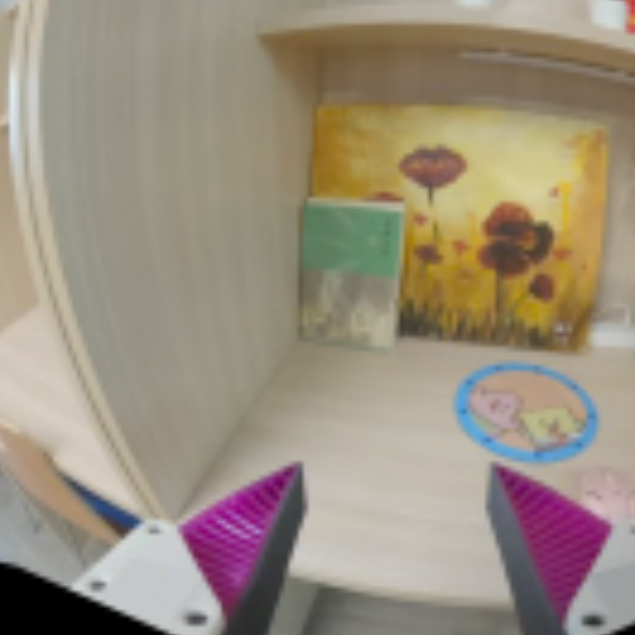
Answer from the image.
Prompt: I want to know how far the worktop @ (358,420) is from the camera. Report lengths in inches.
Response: 22.2 in

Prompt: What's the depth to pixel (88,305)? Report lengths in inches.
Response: 12.3 in

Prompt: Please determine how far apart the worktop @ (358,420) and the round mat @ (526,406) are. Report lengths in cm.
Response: 24.3 cm

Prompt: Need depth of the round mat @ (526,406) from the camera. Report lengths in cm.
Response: 54.1 cm

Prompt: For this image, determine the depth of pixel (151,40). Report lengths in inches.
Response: 11.9 in

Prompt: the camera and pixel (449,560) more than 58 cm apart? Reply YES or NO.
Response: NO

